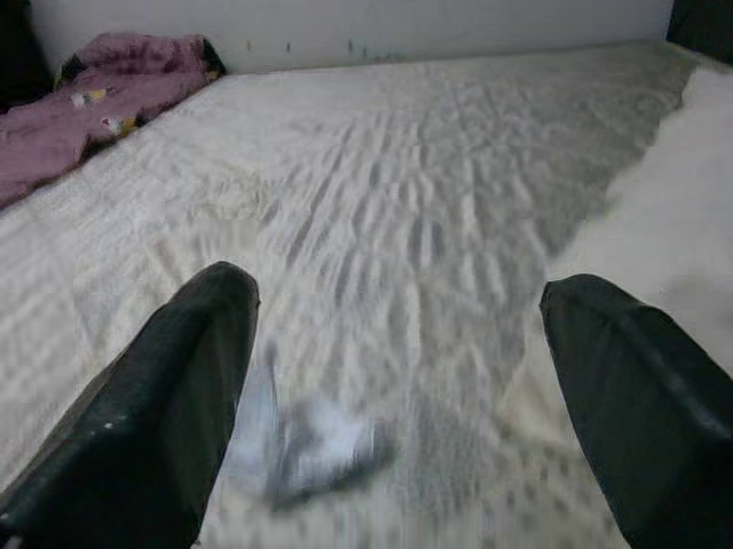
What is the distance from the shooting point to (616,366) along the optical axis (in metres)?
0.075

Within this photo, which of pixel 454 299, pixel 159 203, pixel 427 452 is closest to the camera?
pixel 427 452

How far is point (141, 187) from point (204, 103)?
0.468m

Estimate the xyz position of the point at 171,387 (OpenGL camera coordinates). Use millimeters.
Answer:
(-26, -15, -61)

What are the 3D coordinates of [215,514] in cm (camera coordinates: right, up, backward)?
(-8.9, -14.4, -27.5)

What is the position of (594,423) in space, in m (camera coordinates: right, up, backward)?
(0.041, -0.027, -0.083)

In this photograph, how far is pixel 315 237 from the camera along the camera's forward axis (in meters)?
0.539

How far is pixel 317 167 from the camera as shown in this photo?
71.4cm

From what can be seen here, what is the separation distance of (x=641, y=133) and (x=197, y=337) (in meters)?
0.812

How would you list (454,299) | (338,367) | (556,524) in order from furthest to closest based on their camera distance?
(454,299) → (338,367) → (556,524)

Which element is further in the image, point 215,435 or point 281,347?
point 281,347

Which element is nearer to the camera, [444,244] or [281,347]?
[281,347]

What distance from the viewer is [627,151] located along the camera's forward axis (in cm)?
66.1

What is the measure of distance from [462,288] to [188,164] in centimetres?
56.2

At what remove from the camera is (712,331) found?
0.228 metres

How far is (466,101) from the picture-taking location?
0.923m

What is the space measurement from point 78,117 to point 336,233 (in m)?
0.812

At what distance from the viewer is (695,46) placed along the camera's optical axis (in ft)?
3.378

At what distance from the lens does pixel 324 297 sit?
1.448ft

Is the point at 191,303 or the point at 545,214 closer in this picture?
the point at 191,303

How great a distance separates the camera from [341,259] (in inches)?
19.45

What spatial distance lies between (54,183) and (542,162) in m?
0.781

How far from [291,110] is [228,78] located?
17.32 inches
